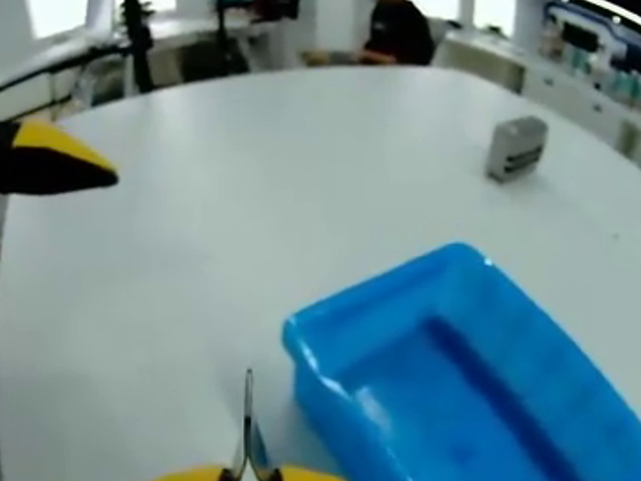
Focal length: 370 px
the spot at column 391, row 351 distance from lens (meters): 0.20
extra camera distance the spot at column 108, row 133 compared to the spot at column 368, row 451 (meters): 0.33
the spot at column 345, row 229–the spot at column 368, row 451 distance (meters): 0.20
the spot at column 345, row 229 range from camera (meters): 0.30
